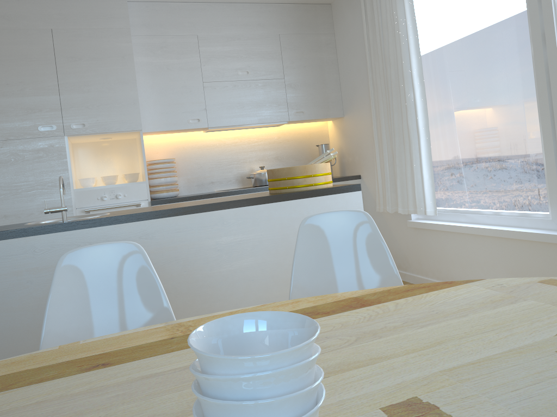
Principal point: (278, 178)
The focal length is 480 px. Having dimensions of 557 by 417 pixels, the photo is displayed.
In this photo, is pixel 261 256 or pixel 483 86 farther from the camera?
pixel 483 86

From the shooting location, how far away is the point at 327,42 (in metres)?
4.84

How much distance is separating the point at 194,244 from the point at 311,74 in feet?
9.46

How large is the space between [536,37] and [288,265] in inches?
75.8

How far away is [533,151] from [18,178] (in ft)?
11.9

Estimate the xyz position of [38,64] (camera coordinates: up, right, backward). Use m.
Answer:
(0.89, -1.88, -3.76)

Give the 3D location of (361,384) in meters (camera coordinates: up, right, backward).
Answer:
(-0.31, 0.13, -0.73)

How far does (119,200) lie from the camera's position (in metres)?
3.96

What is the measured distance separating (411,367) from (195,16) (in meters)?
4.16

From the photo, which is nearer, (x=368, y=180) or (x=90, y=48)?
(x=90, y=48)

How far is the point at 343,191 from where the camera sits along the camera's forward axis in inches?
103

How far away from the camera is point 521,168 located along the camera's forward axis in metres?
3.00

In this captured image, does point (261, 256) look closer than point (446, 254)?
Yes

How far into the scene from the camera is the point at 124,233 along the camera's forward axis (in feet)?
7.33

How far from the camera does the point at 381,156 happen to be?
4.19 metres

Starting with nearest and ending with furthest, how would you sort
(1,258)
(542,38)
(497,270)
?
(1,258) → (542,38) → (497,270)

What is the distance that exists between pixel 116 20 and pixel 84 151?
1221mm

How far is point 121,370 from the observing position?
905mm

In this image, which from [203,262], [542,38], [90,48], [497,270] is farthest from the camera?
[90,48]

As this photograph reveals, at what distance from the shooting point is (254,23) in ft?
15.1

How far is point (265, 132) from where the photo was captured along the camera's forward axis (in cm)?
501

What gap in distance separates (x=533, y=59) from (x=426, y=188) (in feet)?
3.88

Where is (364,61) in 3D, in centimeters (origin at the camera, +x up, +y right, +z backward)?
(107, 78, -441)
